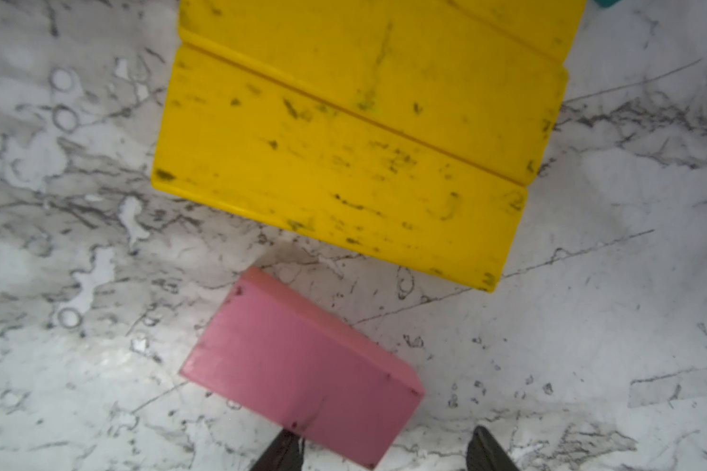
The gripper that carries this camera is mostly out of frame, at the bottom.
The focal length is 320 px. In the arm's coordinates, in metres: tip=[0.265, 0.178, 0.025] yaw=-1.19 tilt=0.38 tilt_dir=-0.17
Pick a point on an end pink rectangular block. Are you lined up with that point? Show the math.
End pink rectangular block: at (276, 354)
Spot straight below the gripper: (389, 451)
Error right in the image ~ -0.030 m
Error up in the image ~ 0.032 m
Image right, in the arm's axes = (cos(yaw), sin(yaw)) = (cos(-1.19), sin(-1.19)) = (0.372, -0.928)
Image up, in the arm's axes = (-sin(yaw), cos(yaw)) = (0.928, 0.372)
Move = error right * image right + error up * image up = -0.030 * (0.372, -0.928) + 0.032 * (0.928, 0.372) = (0.019, 0.040) m
New position = tip + move = (0.265, 0.178) + (0.019, 0.040) = (0.284, 0.218) m
Length of the move = sqrt(0.019**2 + 0.040**2) = 0.044 m
Lined up (within 0.02 m)? 0.044 >= 0.02, so no
